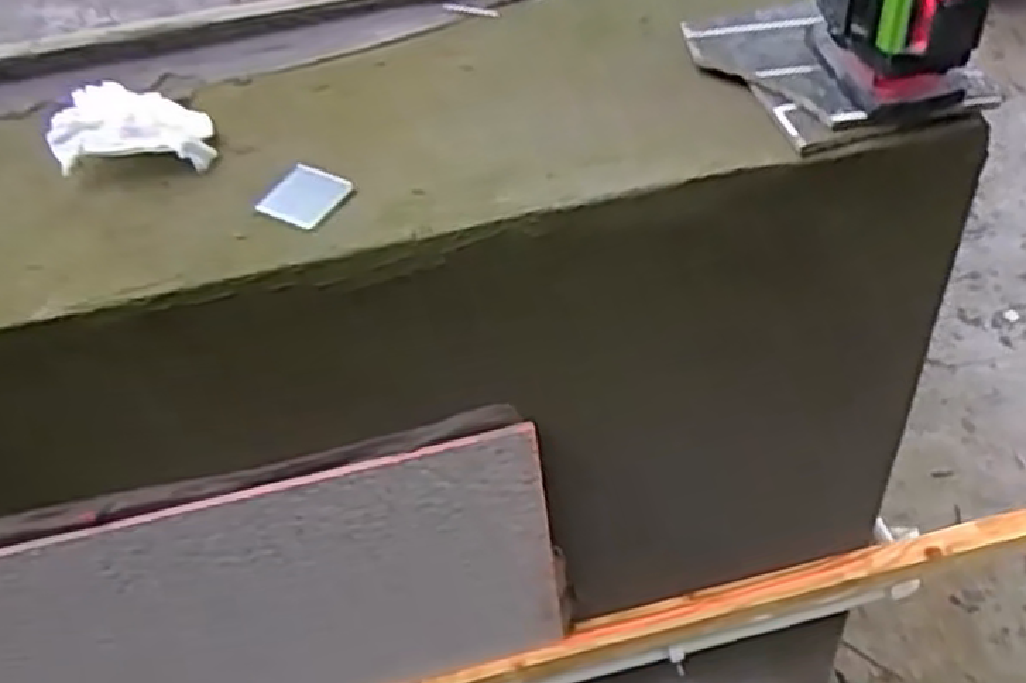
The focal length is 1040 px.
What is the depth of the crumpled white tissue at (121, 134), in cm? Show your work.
Endpoints: (46, 133), (214, 128)
True size ≈ 10.9 cm
Apparent size = √((214 - 46)² + (133 - 128)²) = 168 px
Depth = focal length × true size / apparent size = 1040 × 10.9 / 168 = 67.5 cm
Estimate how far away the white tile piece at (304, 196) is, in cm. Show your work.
Endpoints: (254, 208), (353, 188)
True size ≈ 6.1 cm
Apparent size = √((353 - 254)² + (208 - 188)²) = 101 px
Depth = focal length × true size / apparent size = 1040 × 6.1 / 101 = 62.8 cm
